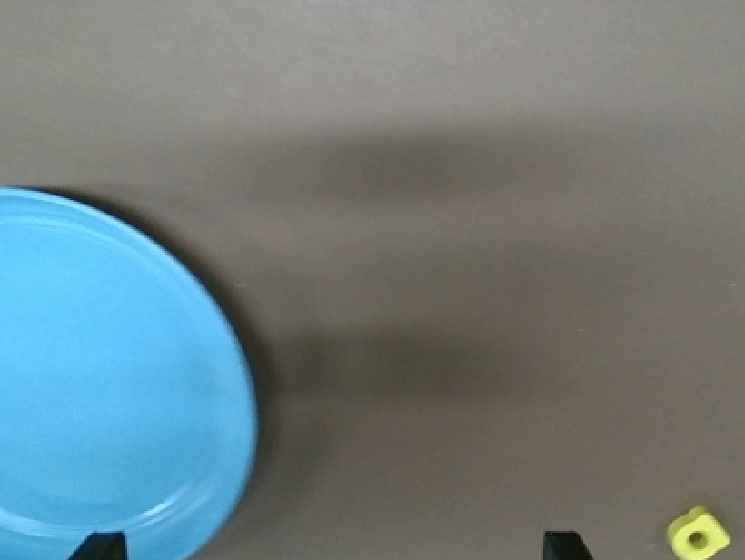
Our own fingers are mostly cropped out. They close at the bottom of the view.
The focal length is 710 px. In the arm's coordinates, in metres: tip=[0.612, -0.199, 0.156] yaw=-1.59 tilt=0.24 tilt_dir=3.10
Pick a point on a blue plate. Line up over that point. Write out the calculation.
Blue plate: at (13, 382)
Where the gripper would land: (359, 300)
Gap right in the image ≈ -0.162 m
Gap up in the image ≈ -0.036 m
Image right, in the arm's axes = (cos(yaw), sin(yaw)) = (cos(-1.59), sin(-1.59)) = (-0.019, -1.000)
Image up, in the arm's axes = (-sin(yaw), cos(yaw)) = (1.000, -0.019)
Move = gap right · image right + gap up · image up = -0.162 · (-0.019, -1.000) + (-0.036) · (1.000, -0.019) = (-0.033, 0.163) m
Goal = tip + move = (0.612, -0.199) + (-0.033, 0.163) = (0.579, -0.036) m
Distance to move = √((-0.033)² + 0.163²) = 0.166 m
Lined up before moving (within 0.02 m)? 0.166 ≥ 0.02, so no
